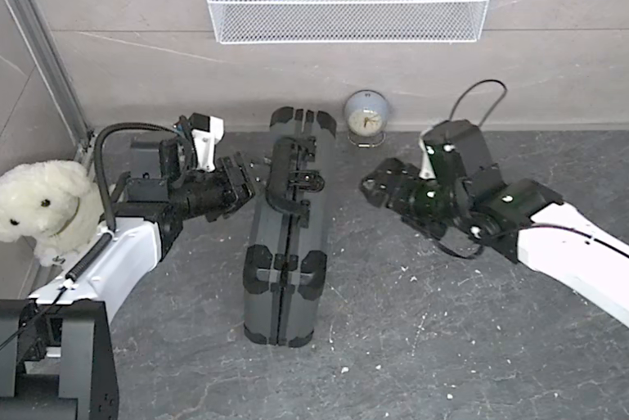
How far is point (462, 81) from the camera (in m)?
0.662
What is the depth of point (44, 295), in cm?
51.2
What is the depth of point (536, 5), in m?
1.049
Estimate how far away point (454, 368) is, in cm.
91.6
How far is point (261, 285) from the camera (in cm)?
77.3
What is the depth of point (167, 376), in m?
0.904
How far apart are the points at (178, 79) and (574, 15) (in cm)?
75.3
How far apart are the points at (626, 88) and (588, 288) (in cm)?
78.7
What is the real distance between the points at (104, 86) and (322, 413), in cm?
75.4
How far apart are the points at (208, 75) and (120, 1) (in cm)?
20.9
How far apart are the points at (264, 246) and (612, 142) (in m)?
0.809
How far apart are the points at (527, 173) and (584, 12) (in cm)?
31.1
